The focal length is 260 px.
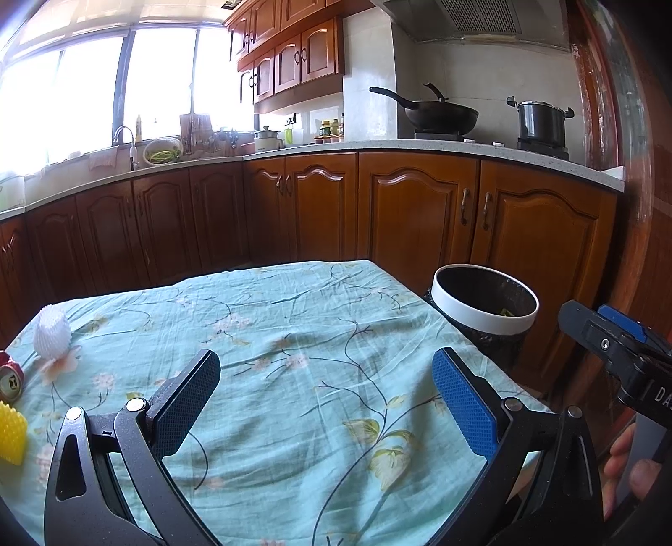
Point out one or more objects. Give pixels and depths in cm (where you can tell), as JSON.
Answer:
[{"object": "pot", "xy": [542, 122]}, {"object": "sink", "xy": [133, 152], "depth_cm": 126.3}, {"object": "table", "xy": [294, 336], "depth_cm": 32.8}, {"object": "white-rimmed black trash bin", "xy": [487, 313]}, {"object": "wok", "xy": [437, 114], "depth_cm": 77.3}, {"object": "white foam net", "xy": [51, 330]}]

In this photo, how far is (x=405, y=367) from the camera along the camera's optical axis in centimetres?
26.6

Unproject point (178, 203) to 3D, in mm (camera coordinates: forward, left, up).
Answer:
(1294, 837, 424)

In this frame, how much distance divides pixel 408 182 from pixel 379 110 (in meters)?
0.566

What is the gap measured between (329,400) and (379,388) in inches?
2.08

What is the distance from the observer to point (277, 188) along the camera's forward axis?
1.310 meters

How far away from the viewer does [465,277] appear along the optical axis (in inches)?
18.56

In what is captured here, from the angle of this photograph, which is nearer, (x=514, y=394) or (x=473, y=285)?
(x=514, y=394)

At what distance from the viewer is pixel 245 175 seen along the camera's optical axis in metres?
1.498

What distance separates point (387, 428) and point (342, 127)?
5.498ft

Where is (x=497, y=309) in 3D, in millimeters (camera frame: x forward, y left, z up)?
(444, -357, -67)

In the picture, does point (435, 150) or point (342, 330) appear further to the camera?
point (435, 150)

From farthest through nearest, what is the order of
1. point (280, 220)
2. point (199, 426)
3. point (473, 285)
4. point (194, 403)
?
point (280, 220) → point (473, 285) → point (199, 426) → point (194, 403)

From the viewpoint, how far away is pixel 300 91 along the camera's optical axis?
146.6cm

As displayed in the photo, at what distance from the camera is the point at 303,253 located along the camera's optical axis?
132.1 centimetres

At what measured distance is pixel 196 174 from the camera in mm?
1312

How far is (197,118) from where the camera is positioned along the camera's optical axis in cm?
147.9

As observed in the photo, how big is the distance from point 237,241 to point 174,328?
1387mm
